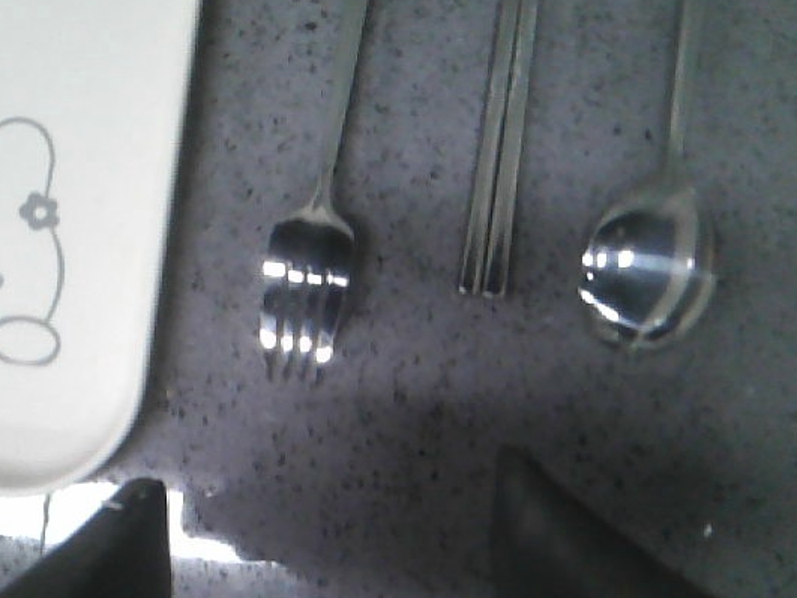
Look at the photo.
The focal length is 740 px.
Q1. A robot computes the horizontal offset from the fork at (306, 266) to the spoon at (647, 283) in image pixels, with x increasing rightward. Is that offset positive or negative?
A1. positive

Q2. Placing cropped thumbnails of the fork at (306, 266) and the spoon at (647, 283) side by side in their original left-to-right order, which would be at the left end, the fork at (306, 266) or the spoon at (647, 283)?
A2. the fork

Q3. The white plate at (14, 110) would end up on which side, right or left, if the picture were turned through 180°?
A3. right

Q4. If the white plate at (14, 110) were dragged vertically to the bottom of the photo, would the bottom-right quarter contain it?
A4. no

